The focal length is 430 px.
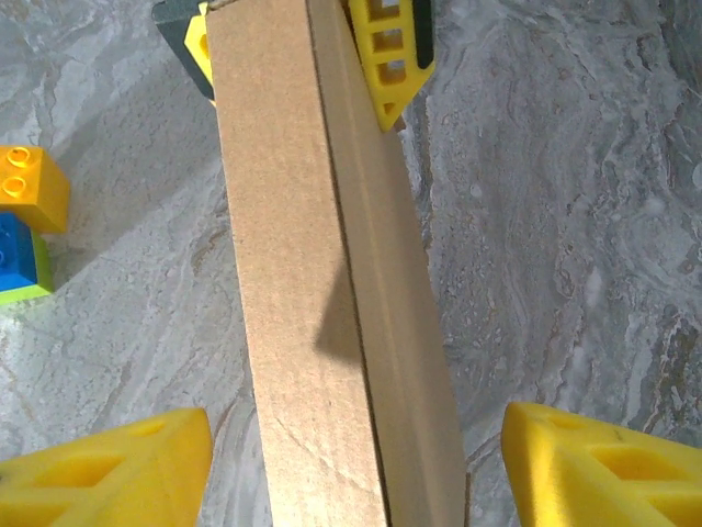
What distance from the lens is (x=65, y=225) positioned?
9.40 inches

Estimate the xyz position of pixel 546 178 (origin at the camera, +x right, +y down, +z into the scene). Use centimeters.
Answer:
(15.6, -6.9, 34.2)

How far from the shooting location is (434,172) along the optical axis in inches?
12.43

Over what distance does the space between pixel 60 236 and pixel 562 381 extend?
1.065ft

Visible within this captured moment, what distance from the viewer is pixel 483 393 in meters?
0.273

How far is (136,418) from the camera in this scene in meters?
0.221

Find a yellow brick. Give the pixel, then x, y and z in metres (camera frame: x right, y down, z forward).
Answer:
(27, 187), at (-0.157, -0.037, 0.205)

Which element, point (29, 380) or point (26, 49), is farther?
point (26, 49)

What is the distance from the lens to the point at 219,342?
0.242 m

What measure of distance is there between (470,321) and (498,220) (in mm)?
83

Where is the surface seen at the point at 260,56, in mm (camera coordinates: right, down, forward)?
(-25, -56, 116)

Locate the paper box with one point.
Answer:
[319, 286]

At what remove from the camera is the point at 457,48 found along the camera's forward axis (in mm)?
362

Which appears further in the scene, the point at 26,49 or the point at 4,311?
the point at 26,49

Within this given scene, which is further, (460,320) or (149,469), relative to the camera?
(460,320)

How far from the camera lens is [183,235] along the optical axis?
0.839 feet

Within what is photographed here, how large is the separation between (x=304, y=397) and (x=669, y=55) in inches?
20.94

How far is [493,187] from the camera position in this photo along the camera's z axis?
325 millimetres

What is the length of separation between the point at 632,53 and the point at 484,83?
189 mm
